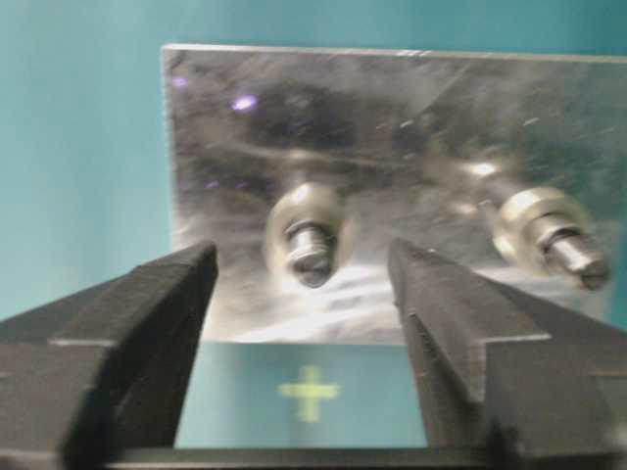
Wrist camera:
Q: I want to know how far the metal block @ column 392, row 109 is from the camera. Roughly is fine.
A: approximately 8 in
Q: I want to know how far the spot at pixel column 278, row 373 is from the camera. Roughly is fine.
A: approximately 10 in
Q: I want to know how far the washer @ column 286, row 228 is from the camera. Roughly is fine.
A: approximately 7 in
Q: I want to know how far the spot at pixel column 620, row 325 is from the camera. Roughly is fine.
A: approximately 10 in
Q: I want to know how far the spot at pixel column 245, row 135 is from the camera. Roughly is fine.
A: approximately 8 in
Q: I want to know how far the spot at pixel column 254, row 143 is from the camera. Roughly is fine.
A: approximately 8 in
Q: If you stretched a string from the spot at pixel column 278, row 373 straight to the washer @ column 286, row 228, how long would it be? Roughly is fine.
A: approximately 3 in
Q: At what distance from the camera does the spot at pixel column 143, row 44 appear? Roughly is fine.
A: approximately 8 in
